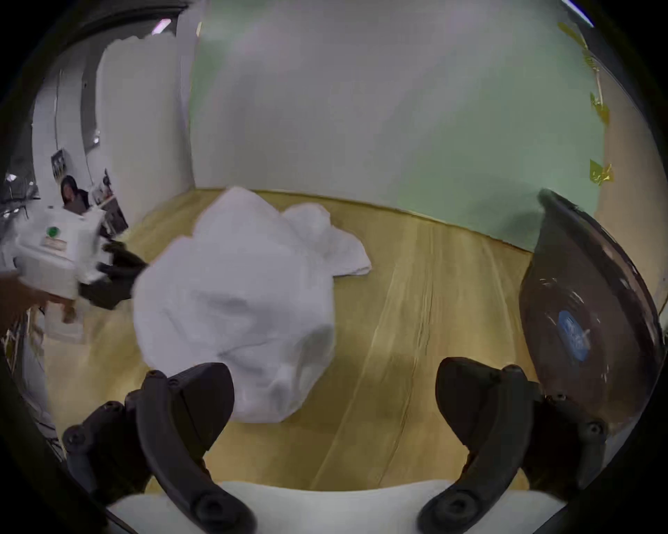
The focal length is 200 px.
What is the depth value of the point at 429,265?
approximately 24.6 cm
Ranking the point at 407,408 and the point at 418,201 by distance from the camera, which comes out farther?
the point at 418,201
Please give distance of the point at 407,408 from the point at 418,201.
approximately 34.7 cm
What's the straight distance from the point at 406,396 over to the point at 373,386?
approximately 2.9 cm
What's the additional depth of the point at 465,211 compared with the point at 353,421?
approximately 20.2 cm
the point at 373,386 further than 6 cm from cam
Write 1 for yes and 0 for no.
1
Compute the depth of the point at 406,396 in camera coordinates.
approximately 13.1 cm
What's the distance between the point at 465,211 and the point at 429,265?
approximately 18.2 cm
